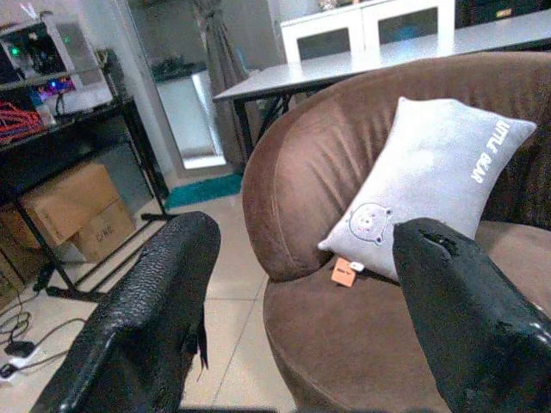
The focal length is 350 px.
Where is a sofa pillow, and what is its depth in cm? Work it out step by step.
Position in the image: (446, 152)
Endpoints: (378, 158), (481, 216)
Span in the image = sqrt((481 - 378)^2 + (216 - 158)^2) = 118 px
Real span ≈ 22.5 cm
Depth = focal length * real span / span in the image = 350 * 22.5 / 118 = 66.7 cm
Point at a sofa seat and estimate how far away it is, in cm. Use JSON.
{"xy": [347, 348], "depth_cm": 59.8}
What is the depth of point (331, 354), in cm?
60.5
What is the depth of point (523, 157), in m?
0.762
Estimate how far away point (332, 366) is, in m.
0.589
